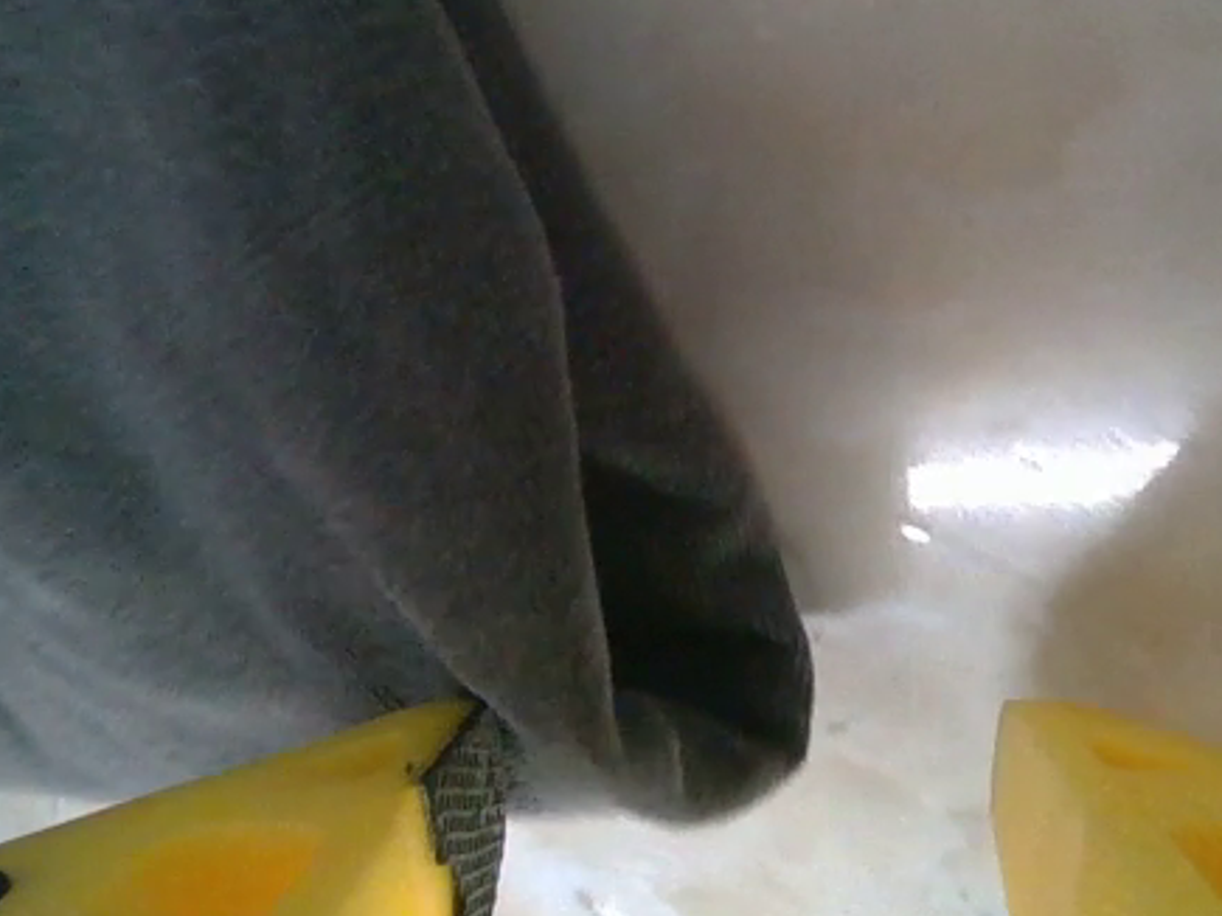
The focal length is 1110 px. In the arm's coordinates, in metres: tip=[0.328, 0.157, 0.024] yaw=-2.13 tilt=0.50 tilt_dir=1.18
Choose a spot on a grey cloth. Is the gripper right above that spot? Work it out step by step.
Grey cloth: pixel (273, 417)
Where the gripper would land: (793, 682)
Error right in the image ≈ -0.041 m
Error up in the image ≈ 0.025 m
Image right, in the arm's axes = (cos(yaw), sin(yaw)) = (cos(-2.13), sin(-2.13)) = (-0.531, -0.848)
Image up, in the arm's axes = (-sin(yaw), cos(yaw)) = (0.848, -0.531)
Move = error right × image right + error up × image up = -0.041 × (-0.531, -0.848) + 0.025 × (0.848, -0.531) = (0.043, 0.021) m
New position = tip + move = (0.328, 0.157) + (0.043, 0.021) = (0.371, 0.178) m
Distance to move = √(0.043² + 0.021²) = 0.048 m
Lined up (within 0.02 m)? 0.048 ≥ 0.02, so no
